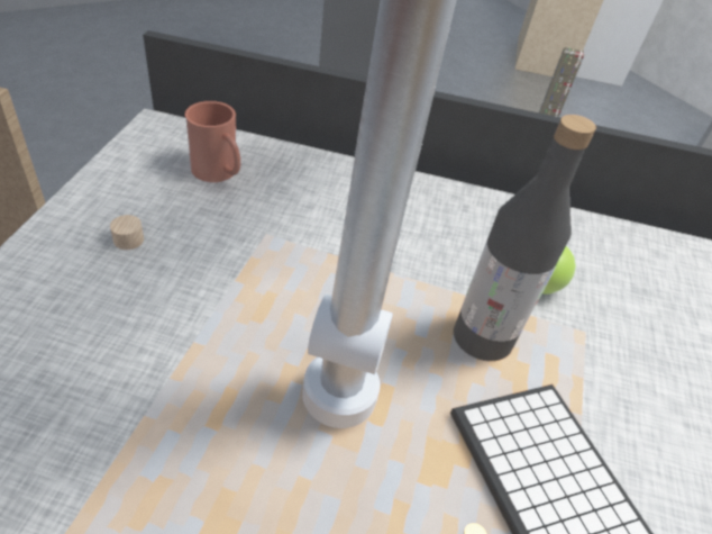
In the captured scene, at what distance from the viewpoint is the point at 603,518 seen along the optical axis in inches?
22.21

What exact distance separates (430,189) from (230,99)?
392mm

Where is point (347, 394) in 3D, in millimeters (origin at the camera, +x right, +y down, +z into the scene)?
(-9, 131, 596)

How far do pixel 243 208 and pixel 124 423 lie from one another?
0.374 metres

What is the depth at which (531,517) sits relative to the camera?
555mm

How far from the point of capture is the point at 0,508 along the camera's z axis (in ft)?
1.676

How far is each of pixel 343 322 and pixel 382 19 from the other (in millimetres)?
260

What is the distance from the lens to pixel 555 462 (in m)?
0.600

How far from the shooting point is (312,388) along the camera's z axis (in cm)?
60.5

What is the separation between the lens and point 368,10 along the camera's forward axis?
6.140 ft

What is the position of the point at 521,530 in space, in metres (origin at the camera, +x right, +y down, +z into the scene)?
(0.155, 0.247, 0.548)

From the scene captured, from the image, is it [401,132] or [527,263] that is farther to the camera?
[527,263]

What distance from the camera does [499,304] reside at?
2.092ft

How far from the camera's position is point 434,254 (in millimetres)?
832

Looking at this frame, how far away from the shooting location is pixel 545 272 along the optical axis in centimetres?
60.4

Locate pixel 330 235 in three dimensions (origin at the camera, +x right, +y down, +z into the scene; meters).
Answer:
(-0.037, -0.045, 0.835)

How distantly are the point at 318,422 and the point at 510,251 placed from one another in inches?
10.56

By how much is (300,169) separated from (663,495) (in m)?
0.656

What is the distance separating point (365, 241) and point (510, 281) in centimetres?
21.5
